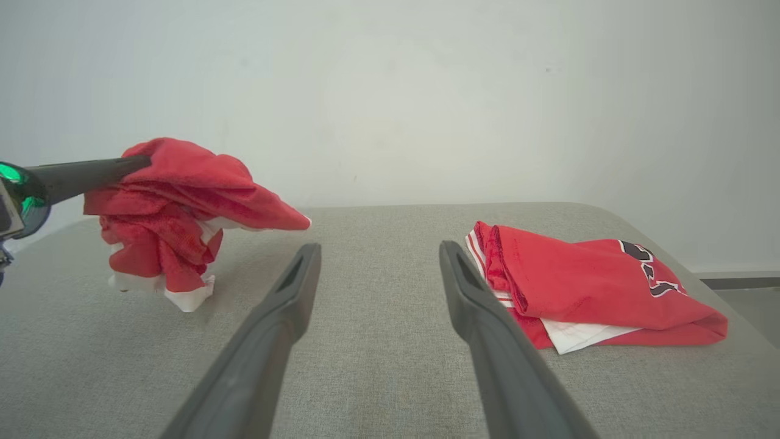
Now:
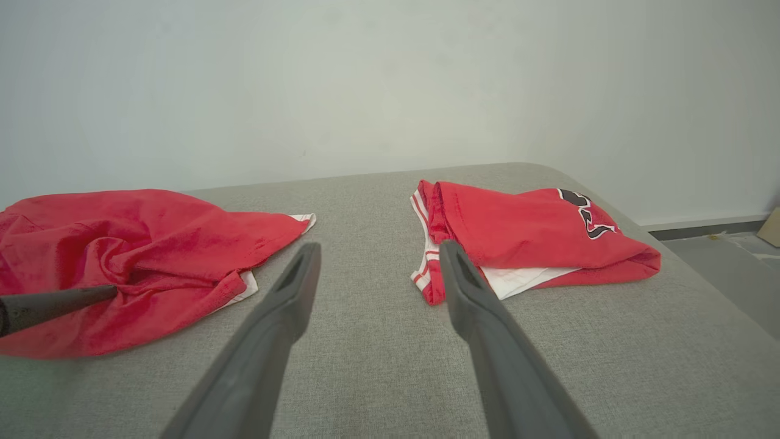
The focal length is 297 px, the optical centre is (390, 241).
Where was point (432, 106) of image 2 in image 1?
[485, 142]
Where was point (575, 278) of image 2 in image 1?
[637, 338]
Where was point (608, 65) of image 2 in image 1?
[670, 109]
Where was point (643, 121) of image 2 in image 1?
[705, 166]
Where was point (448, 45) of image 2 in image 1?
[506, 86]
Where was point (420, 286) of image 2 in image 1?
hidden
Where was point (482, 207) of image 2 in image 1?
[541, 255]
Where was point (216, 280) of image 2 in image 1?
hidden
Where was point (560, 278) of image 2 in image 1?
[621, 337]
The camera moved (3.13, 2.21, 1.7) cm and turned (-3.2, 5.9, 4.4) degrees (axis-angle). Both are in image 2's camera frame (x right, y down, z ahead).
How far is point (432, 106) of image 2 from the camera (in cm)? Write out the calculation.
In image 1: (485, 142)
Lens distortion: small
With the camera's turn undone = (485, 142) rotated by (3.2, -5.9, -4.4) degrees = (446, 120)
Shift in x = 446 - 432 = 14 px
Pixels from centre = 446 - 390 = 56 px
Depth = (focal length × move right - pixels from centre × move ahead) / shift = (297 × 3.13 - 56 × 1.7) / 14 = (929.61 - 95.2) / 14 = 834.41 / 14 = 59.6 cm
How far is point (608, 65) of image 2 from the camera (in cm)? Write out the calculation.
In image 1: (670, 109)
Lens distortion: too large to triangulate
Depth ≈ 56.4 cm
